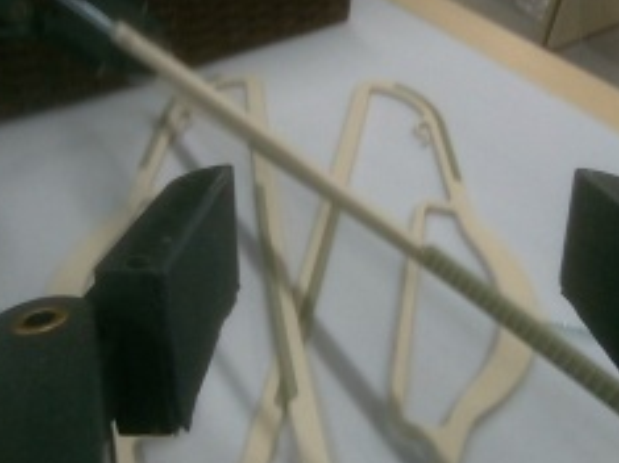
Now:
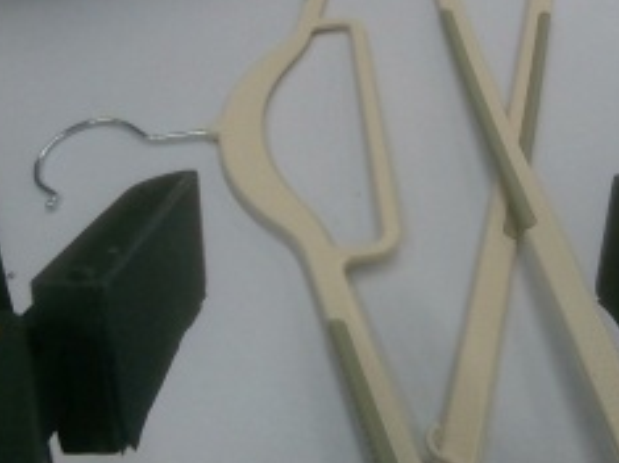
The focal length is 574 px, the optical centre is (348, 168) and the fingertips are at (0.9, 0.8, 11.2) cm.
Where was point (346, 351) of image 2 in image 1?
out of view
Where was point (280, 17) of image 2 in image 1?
[113, 187]
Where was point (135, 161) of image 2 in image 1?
out of view
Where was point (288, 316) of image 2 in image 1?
out of view
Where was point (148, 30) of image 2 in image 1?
out of view
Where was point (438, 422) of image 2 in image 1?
out of view
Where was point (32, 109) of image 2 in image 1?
out of view
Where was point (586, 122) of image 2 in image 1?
[356, 295]
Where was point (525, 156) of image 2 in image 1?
[301, 334]
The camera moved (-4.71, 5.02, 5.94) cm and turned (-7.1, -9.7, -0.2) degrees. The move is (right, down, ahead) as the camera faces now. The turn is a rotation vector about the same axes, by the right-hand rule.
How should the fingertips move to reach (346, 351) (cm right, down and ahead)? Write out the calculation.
Same point in image 1: out of view, so can't triangulate
Depth ≈ 18.5 cm
Right of the camera = (x - centre x) * depth / focal length = (346 - 348) * 18.5 / 574 = -0.1 cm
Down from the camera = (y - centre y) * depth / focal length = (351 - 168) * 18.5 / 574 = 5.9 cm
From the fingertips = (right, down, depth) - fingertips = (-0.1, 5.9, 18.5) - (0.9, 0.8, 11.2) = (-1.0, 5.1, 7.3) cm
Would the fingertips close on that exact spot? no
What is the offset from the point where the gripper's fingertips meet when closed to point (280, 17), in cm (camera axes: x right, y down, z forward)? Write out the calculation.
Same point in image 1: (113, 187)
Lens distortion: small
With the camera's turn undone = (113, 187) rotated by (7.1, 9.7, 0.2) degrees = (220, 116)
Shift in y = 116 - 17 = 99 px
Pixels from centre = 116 - 168 = -52 px
Depth = (focal length * move down - pixels from centre * move ahead) / shift = (574 * 5.02 - (-52) * 5.94) / 99 = (2881.48 - (-308.88)) / 99 = 3190.36 / 99 = 32.2 cm
Right of the camera = (x - centre x) * depth / focal length = (280 - 348) * 32.2 / 574 = -3.8 cm
Down from the camera = (y - centre y) * depth / focal length = (17 - 168) * 32.2 / 574 = -8.5 cm
From the fingertips = (right, down, depth) - fingertips = (-3.8, -8.5, 32.2) - (0.9, 0.8, 11.2) = (-4.7, -9.3, 21.0) cm
Would the fingertips close on that exact spot? no
